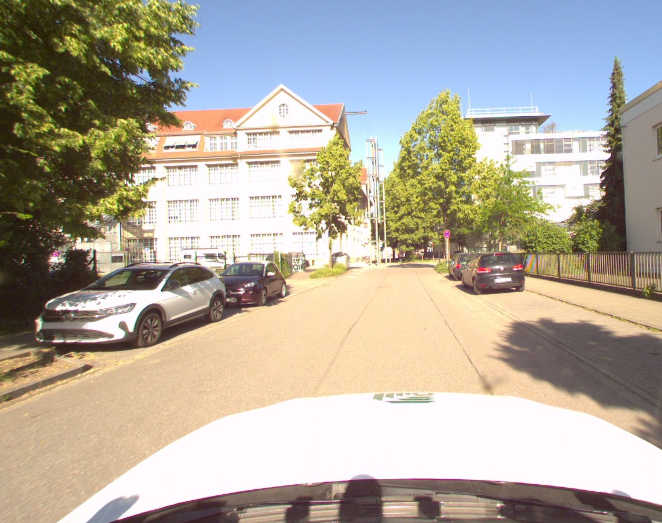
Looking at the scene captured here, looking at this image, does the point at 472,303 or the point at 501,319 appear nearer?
the point at 501,319

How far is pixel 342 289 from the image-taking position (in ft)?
58.8

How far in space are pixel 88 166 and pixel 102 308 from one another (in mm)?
2348

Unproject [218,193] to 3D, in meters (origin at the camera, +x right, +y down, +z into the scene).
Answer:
(-15.17, -9.55, 56.71)

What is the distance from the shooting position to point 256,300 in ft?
42.4

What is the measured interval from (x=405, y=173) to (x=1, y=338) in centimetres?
2455

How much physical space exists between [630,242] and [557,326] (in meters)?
14.4

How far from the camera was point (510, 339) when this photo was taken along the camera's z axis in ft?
20.1

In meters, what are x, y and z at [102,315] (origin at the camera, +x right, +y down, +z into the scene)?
(-3.76, 0.88, 7.24)

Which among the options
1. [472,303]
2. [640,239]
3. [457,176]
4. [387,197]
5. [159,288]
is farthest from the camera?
[387,197]

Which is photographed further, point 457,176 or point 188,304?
point 457,176

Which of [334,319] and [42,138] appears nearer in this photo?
[42,138]

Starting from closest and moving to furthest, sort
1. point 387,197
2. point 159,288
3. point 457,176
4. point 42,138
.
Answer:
point 42,138 → point 159,288 → point 457,176 → point 387,197

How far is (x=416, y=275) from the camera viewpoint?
24.8 metres

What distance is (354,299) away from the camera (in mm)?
13101

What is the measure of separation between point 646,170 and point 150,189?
758 inches

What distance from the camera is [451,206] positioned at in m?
25.4

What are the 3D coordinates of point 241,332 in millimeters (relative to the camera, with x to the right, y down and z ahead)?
(-1770, 1468, 8442)

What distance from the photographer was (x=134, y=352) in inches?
292

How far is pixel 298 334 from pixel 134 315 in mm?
2861

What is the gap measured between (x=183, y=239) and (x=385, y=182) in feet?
99.2

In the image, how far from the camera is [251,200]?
183 ft

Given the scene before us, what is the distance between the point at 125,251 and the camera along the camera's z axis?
52131 mm
